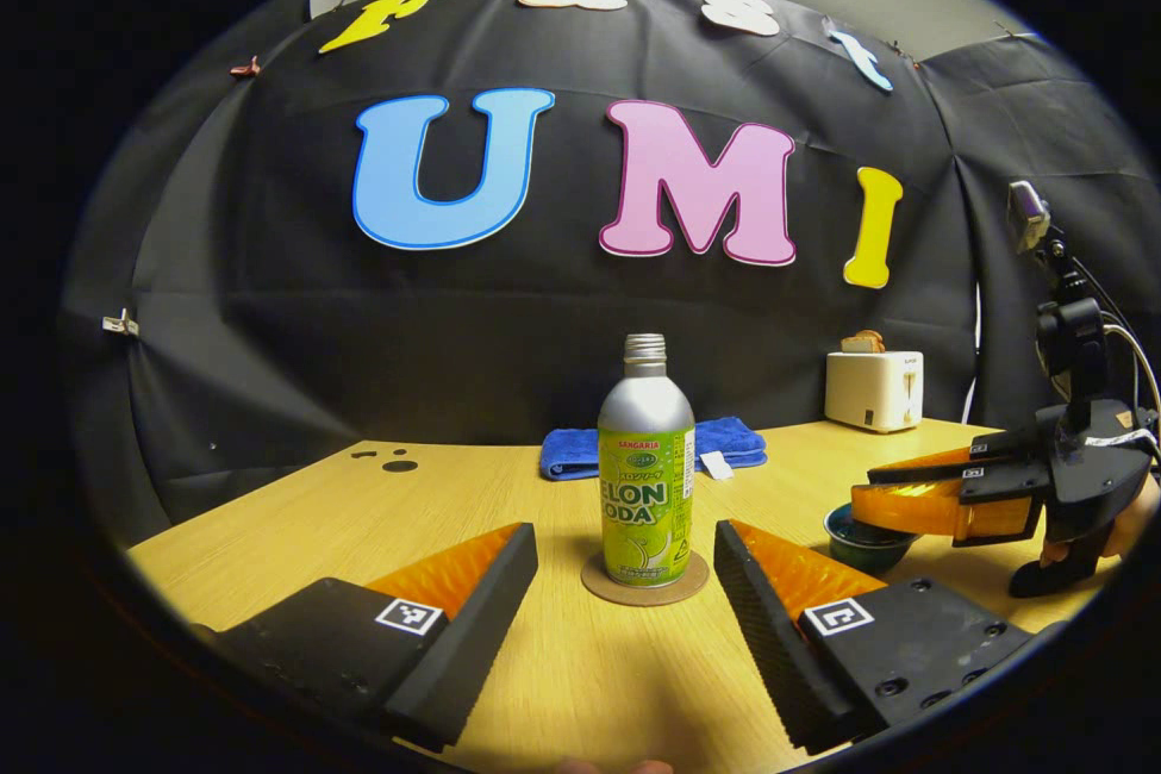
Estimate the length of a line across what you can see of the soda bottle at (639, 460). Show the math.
Physical size ≈ 5.9 cm
Edge pixels: (599, 460), (693, 460)
Apparent size = 693 - 599 = 94 px
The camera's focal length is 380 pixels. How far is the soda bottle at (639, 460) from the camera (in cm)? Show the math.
Depth = focal length × physical size / apparent size = 380 × 5.9 / 94 = 23.9 cm
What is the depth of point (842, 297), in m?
0.66
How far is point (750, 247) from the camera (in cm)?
59.6
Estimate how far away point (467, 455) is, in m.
0.54
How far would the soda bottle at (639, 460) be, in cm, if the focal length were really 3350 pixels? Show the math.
Depth = focal length × physical size / apparent size = 3350 × 5.9 / 94 = 210.3 cm
